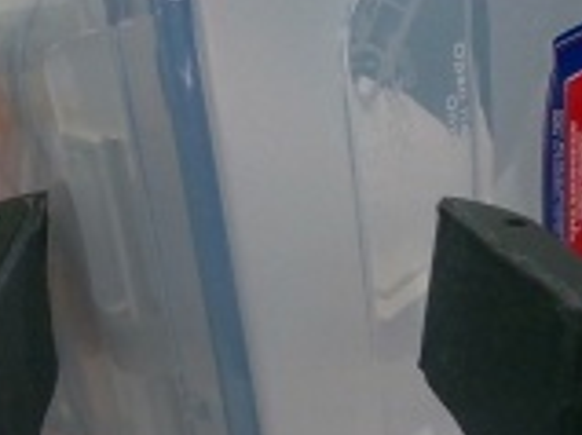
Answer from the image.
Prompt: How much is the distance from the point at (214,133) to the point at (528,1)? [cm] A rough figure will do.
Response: 9 cm

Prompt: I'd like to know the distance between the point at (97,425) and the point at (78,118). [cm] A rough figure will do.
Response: 5 cm

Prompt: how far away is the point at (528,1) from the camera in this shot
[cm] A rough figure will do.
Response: 15 cm

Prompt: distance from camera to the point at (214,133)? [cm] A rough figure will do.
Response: 9 cm

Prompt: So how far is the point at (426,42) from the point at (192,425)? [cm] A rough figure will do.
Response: 7 cm

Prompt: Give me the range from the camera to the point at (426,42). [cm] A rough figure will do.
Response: 12 cm

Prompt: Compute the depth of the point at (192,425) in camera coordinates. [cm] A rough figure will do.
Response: 10 cm

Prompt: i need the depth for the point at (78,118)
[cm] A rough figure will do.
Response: 9 cm

